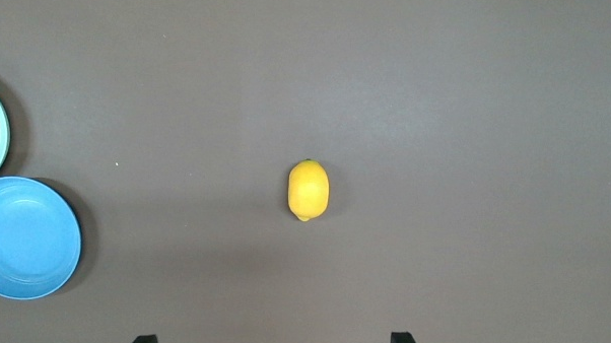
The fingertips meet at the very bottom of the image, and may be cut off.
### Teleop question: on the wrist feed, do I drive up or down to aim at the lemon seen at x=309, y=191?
Up, in its own frame.

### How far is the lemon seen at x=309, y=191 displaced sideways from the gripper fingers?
Around 26 millimetres to the right.

